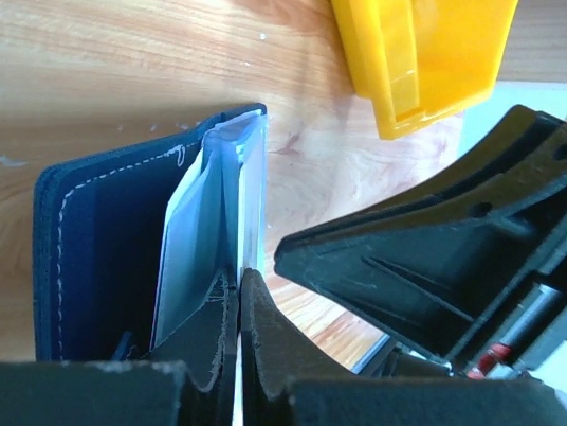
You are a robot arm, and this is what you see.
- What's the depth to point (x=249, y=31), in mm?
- Approx. 194 millimetres
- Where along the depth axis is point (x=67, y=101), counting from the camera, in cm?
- Approx. 12.4 centimetres
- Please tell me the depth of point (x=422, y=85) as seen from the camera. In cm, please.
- Approx. 29.4 centimetres
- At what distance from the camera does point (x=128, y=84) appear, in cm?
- Approx. 14.3 centimetres
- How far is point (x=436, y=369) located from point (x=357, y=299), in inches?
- Approx. 12.8 inches
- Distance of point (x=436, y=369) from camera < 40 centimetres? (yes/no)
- No
